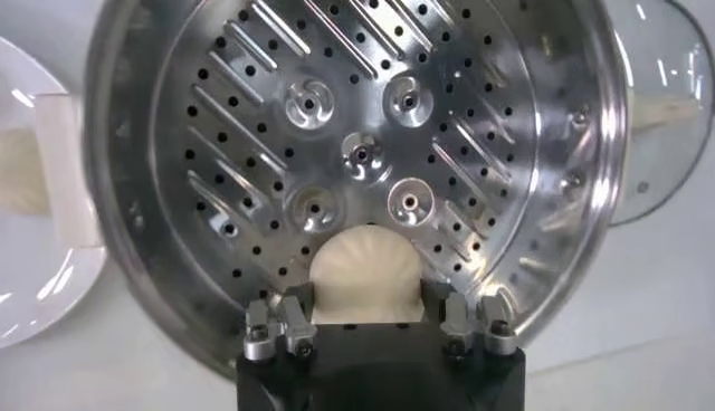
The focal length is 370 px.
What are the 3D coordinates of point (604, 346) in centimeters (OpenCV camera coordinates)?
(36.7, 20.2, 54.6)

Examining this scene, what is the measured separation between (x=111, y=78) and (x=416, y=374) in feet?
0.622

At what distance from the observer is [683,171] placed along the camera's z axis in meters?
0.497

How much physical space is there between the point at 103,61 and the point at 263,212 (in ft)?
0.423

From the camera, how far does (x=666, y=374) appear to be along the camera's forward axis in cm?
58.0

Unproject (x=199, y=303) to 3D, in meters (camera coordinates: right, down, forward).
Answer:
(-0.106, 0.060, 0.242)

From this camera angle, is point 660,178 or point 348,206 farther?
point 660,178

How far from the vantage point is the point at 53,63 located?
0.346 metres

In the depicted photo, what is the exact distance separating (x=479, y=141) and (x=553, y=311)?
13.1 cm

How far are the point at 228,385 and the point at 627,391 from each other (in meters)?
0.598

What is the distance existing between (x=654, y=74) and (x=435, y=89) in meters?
0.388

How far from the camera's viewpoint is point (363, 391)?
12.4 centimetres

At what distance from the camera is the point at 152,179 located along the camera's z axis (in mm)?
237

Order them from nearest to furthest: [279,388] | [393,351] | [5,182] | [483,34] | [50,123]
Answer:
[279,388], [393,351], [50,123], [483,34], [5,182]

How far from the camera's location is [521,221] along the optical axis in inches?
11.49

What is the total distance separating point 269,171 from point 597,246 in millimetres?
222

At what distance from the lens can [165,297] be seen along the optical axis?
19.8 cm

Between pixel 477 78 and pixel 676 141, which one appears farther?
pixel 676 141

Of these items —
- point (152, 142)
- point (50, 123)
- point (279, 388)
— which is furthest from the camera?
point (152, 142)

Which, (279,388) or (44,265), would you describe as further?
(44,265)

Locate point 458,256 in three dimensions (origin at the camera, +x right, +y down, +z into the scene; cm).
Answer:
(7.9, 3.5, 29.4)

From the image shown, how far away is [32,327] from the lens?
0.365 meters

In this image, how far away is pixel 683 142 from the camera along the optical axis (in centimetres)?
48.6
